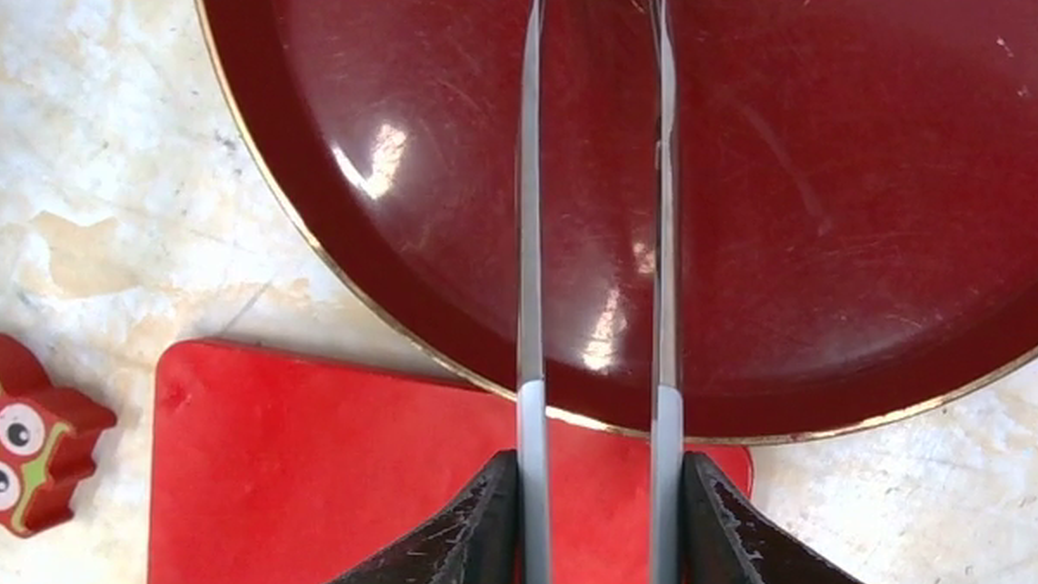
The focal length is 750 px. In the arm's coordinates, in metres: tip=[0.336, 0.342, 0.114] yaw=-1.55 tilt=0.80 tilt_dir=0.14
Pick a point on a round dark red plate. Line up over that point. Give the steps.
Round dark red plate: at (973, 111)
Going straight down, the gripper lands at: (637, 418)
Offset right in the image ≈ 0.095 m
Offset up in the image ≈ 0.090 m
Image right, in the arm's axes = (cos(yaw), sin(yaw)) = (cos(-1.55), sin(-1.55)) = (0.021, -1.000)
Image up, in the arm's axes = (-sin(yaw), cos(yaw)) = (1.000, 0.021)
Move = offset right × image right + offset up × image up = 0.095 × (0.021, -1.000) + 0.090 × (1.000, 0.021) = (0.092, -0.093) m
Target = tip + move = (0.336, 0.342) + (0.092, -0.093) = (0.428, 0.249) m
Length of the move = √(0.092² + (-0.093)²) = 0.131 m
Lined up before moving (within 0.02 m)? 0.131 ≥ 0.02, so no
